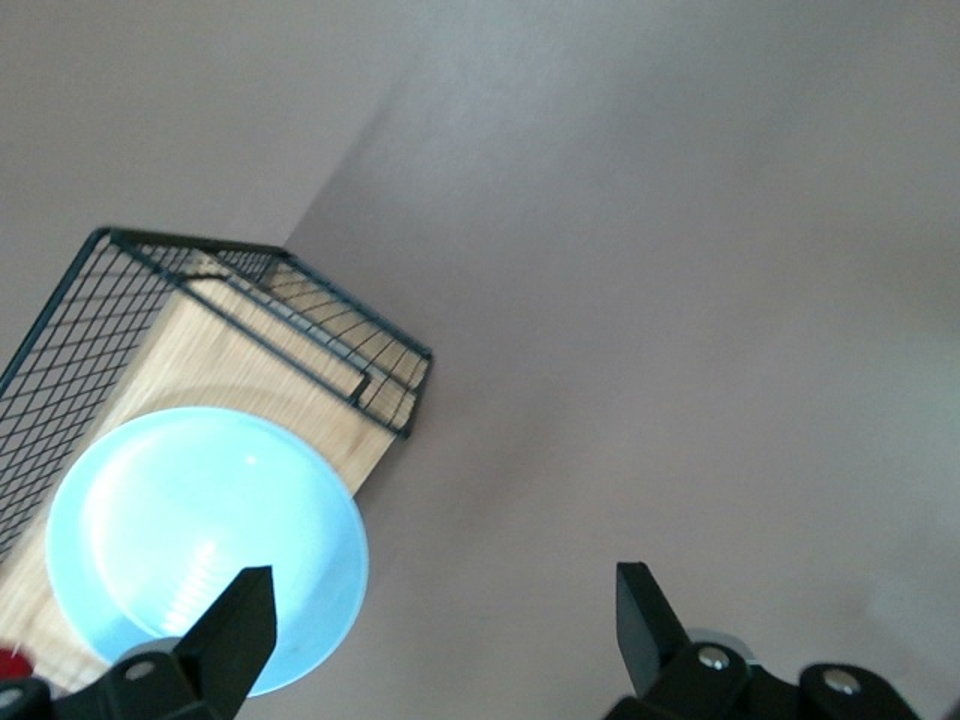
Which way must you shift to be aligned with the plate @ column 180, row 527: left or right? Tell me briefly.
Confirmed: left.
What is the projected distance from the fingertips to the plate along the approach direction? Tell me briefly.
About 17.9 centimeters along the axis.
